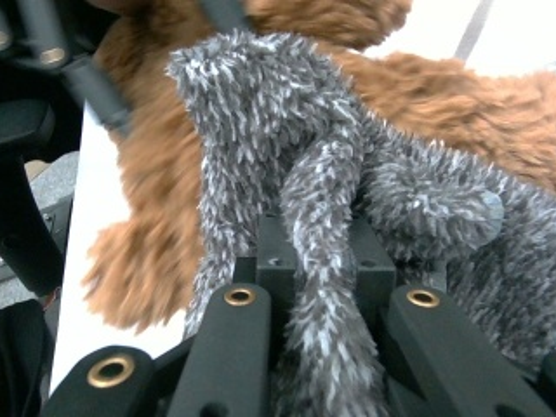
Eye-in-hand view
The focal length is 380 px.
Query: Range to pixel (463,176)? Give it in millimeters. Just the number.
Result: 96
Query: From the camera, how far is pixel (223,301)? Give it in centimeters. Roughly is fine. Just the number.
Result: 7
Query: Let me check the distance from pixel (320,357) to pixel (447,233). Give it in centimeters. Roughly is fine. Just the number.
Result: 4
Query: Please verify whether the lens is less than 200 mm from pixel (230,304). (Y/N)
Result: Y
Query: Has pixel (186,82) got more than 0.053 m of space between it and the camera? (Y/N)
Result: Y
